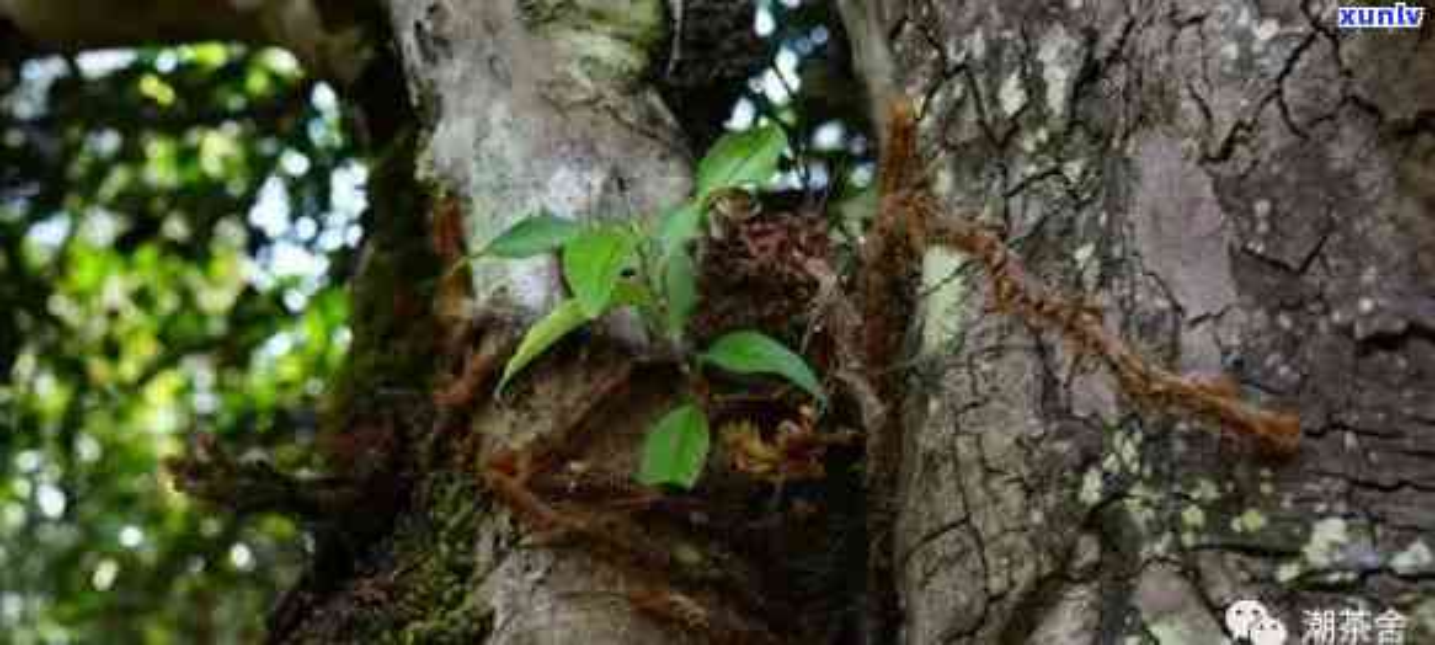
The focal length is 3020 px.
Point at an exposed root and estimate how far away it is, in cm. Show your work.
Location: (1069, 311)
Edges: (887, 183), (1286, 454)
Span in pixels = √((1286 - 887)² + (454 - 183)²) = 482 px
True span ≈ 22.4 cm
Distance from the camera = focal length × true span / span in pixels = 3020 × 22.4 / 482 = 140.3 cm
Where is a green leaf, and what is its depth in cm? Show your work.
Location: (761, 360)
Edges: (715, 343), (825, 395)
Span in pixels = √((825 - 715)² + (395 - 343)²) = 122 px
True span ≈ 6.0 cm
Distance from the camera = focal length × true span / span in pixels = 3020 × 6.0 / 122 = 148.5 cm
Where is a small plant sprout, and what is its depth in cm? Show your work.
Location: (658, 296)
Edges: (665, 483), (715, 144)
Span in pixels = √((715 - 665)² + (483 - 144)²) = 343 px
True span ≈ 17.0 cm
Distance from the camera = focal length × true span / span in pixels = 3020 × 17.0 / 343 = 149.7 cm
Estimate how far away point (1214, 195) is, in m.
1.387
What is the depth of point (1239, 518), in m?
1.334
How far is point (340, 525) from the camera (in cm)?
174.8
